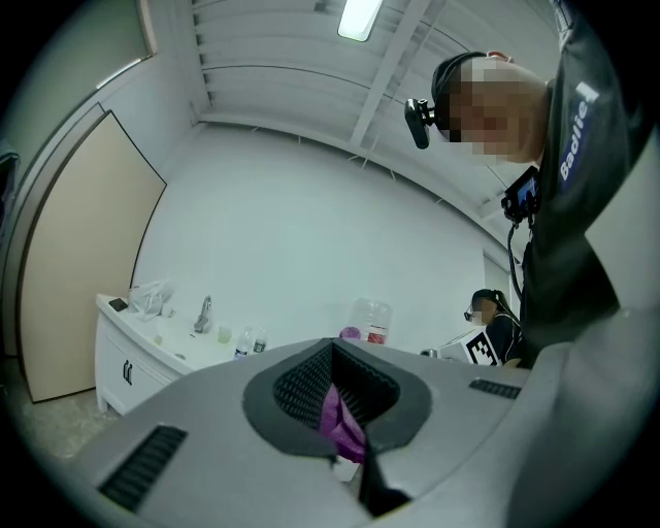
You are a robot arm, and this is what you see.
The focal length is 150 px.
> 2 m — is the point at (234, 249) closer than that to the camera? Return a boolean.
true
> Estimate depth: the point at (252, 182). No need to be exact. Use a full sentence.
The distance between the camera and the point at (252, 182) comes out to 1.3 m.
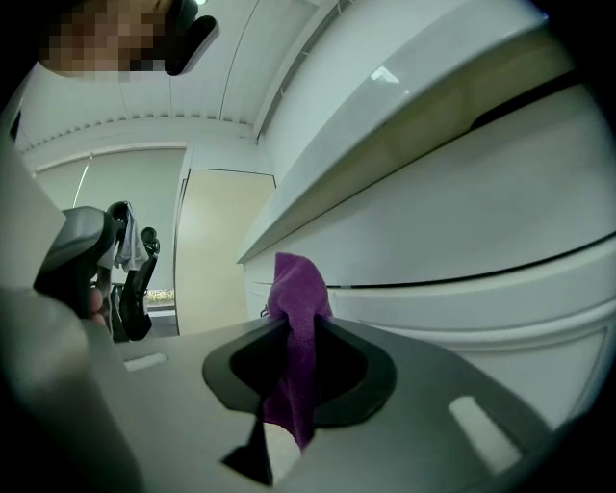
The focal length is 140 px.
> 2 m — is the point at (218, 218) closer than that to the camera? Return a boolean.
true
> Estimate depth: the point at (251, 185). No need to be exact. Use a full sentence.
The distance between the camera and the point at (251, 185) comes out to 1.4 m.
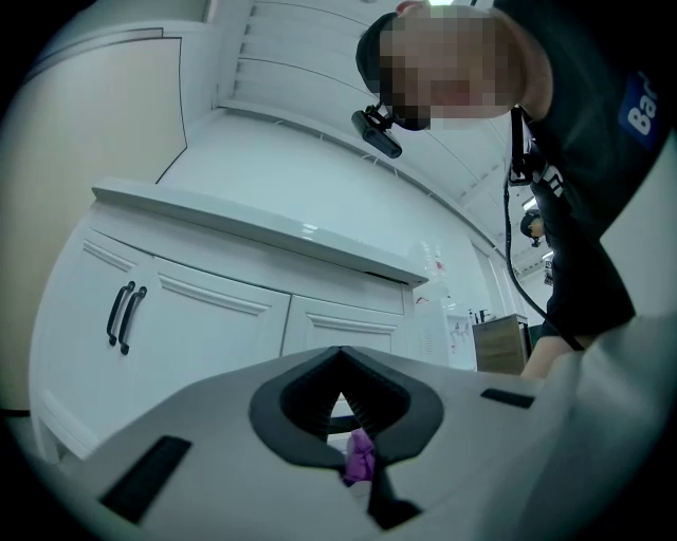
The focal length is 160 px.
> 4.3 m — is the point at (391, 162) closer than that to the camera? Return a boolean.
true
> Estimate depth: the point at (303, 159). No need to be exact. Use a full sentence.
The distance between the camera and the point at (303, 159) comes out to 1.4 m.
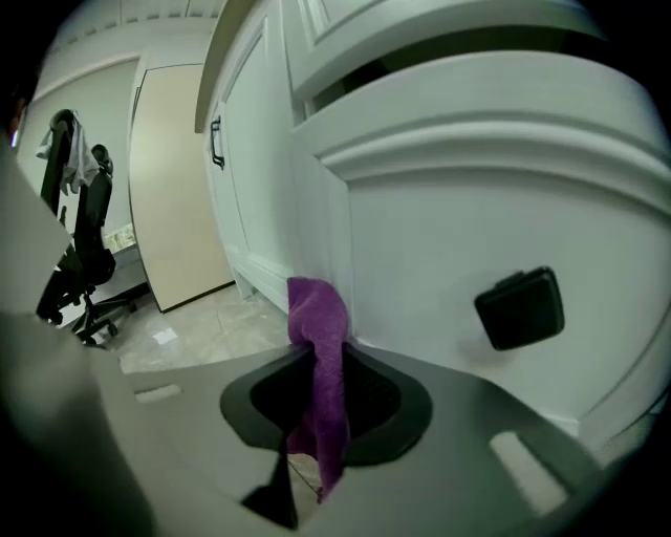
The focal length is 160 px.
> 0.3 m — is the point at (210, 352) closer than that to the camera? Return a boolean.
false
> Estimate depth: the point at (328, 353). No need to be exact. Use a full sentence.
The distance between the camera and the point at (328, 353) comes out to 0.1 m.
